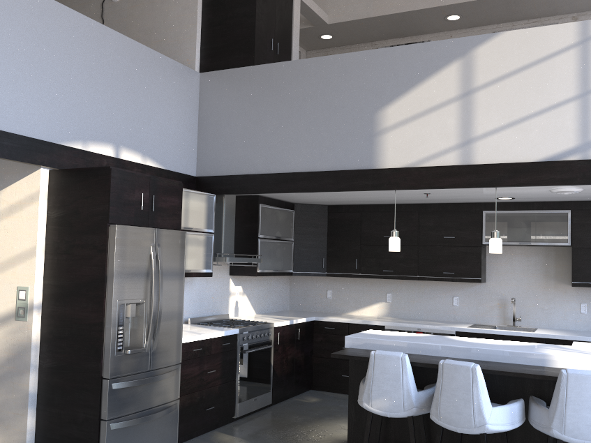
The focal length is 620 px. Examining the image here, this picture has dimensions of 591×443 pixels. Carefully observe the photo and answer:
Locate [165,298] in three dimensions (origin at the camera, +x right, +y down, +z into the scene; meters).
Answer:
(-1.03, 0.60, 4.84)

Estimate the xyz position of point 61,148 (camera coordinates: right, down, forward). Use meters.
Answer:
(-1.82, -0.57, 4.74)

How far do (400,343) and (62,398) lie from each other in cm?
255

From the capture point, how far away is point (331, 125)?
580cm

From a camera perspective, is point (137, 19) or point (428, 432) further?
point (137, 19)

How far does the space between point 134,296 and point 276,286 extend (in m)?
3.70

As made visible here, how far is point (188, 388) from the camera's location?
517 centimetres

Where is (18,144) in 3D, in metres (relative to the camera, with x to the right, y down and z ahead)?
(-1.99, -0.56, 4.38)

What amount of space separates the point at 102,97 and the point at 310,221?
3.38 m

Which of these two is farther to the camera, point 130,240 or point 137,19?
point 137,19

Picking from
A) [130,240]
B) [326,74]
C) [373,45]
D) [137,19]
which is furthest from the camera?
[373,45]

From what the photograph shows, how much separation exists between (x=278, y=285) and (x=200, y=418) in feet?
9.78

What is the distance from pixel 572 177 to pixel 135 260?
11.2ft

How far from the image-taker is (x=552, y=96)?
4.99m

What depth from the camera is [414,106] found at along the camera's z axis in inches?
215

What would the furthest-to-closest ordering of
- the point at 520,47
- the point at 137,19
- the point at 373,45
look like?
1. the point at 373,45
2. the point at 137,19
3. the point at 520,47

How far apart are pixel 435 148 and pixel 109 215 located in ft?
9.11

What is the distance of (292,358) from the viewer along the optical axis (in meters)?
6.99

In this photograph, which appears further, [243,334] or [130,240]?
[243,334]

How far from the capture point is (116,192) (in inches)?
175

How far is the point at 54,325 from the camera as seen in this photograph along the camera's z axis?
4539 mm

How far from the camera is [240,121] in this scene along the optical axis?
245 inches

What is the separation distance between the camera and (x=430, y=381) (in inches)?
183
